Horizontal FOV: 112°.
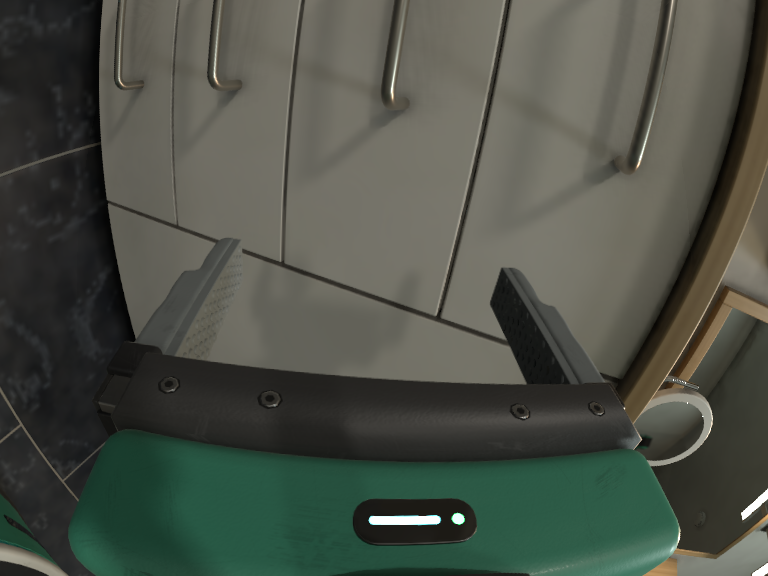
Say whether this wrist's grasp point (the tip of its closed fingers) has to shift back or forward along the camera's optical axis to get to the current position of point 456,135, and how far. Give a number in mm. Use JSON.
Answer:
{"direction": "forward", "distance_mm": 97}

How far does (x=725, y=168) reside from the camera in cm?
18.7

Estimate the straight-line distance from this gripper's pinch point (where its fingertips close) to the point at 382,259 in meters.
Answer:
0.17

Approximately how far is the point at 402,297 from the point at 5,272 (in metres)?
0.59

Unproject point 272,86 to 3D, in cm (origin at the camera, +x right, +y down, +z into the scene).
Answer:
(-9.6, -17.3, 29.6)

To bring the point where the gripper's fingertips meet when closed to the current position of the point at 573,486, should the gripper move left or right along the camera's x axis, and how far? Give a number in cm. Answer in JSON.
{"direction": "right", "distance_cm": 3.9}

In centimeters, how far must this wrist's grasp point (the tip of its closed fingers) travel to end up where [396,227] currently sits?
15.5

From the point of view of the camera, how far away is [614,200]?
0.774 ft

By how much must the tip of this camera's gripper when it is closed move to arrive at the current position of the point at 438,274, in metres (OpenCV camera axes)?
(0.049, -0.004, 0.152)

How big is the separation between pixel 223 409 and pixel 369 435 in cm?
2.7

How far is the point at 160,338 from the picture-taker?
94 mm

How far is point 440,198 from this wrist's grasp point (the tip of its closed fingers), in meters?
0.14

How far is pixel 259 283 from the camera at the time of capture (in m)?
0.40

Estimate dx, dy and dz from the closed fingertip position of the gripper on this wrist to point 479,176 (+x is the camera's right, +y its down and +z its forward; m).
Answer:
(0.074, -0.074, 0.104)

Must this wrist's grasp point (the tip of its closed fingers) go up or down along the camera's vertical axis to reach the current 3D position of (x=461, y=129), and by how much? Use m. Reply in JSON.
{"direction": "up", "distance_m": 0.106}

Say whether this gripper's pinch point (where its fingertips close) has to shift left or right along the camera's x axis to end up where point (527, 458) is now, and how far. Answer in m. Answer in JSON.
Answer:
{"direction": "right", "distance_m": 0.033}

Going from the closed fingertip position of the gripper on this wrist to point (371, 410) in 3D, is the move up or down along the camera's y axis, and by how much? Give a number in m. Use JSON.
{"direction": "down", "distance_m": 0.030}

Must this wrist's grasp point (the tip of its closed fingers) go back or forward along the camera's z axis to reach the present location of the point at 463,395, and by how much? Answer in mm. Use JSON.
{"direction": "back", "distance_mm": 87}

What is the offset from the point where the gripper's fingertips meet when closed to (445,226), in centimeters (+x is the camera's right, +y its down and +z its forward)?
(5.2, -4.1, 13.1)

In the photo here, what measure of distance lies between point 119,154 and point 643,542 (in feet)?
1.90
